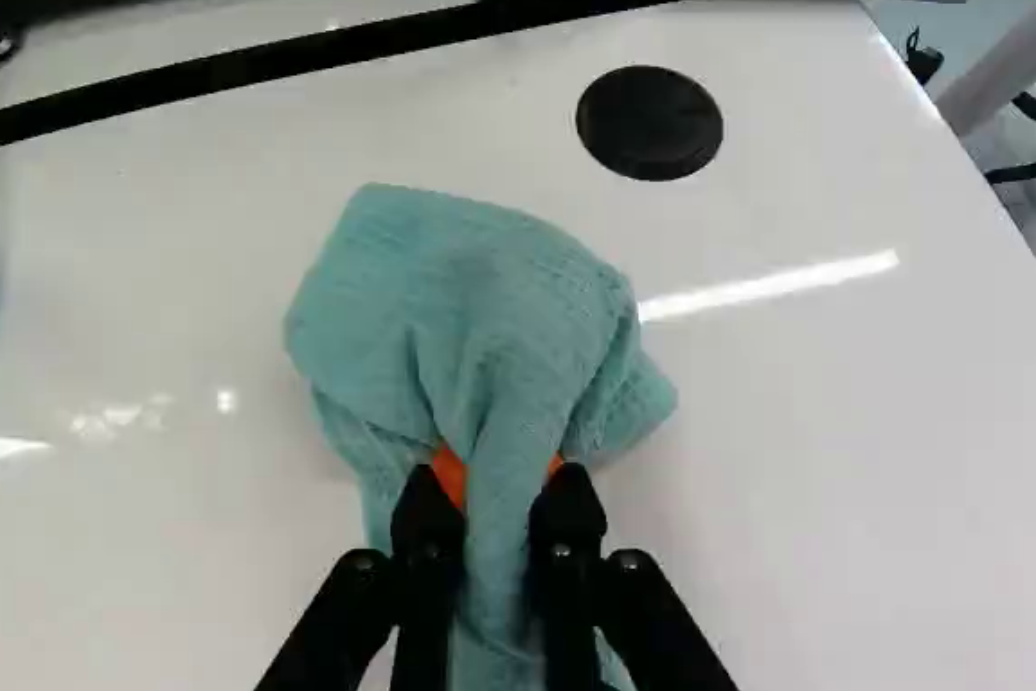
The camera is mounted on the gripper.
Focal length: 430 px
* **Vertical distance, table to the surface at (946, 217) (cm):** 0.0
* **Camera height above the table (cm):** 21.2
